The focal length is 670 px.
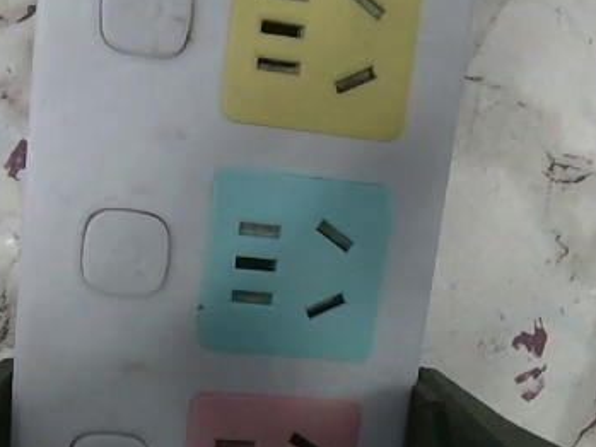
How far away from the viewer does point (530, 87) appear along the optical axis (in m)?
0.183

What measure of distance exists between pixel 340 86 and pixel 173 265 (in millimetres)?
44

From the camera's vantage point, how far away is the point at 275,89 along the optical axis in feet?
0.401

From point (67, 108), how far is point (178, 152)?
20mm

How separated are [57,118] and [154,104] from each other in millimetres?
17

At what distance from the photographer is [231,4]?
0.120 m

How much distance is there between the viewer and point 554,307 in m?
0.183

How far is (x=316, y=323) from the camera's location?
0.126m

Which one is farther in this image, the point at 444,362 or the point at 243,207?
the point at 444,362

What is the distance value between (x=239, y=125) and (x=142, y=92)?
0.018 meters

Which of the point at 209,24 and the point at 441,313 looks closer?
the point at 209,24

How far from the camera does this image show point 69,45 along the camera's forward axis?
0.115 m

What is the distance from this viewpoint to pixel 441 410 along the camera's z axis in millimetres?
119

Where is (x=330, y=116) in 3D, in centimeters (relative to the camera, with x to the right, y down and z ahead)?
(0.6, -1.9, 12.4)

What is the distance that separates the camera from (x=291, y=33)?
123mm

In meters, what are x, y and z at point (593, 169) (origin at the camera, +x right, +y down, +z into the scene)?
(0.079, -0.014, 0.187)

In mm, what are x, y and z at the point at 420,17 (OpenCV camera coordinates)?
(22, -37, 127)

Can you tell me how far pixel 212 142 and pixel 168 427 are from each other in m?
0.053

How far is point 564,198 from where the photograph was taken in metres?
0.185

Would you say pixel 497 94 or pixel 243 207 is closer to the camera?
pixel 243 207

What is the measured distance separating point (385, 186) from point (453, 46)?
0.028m
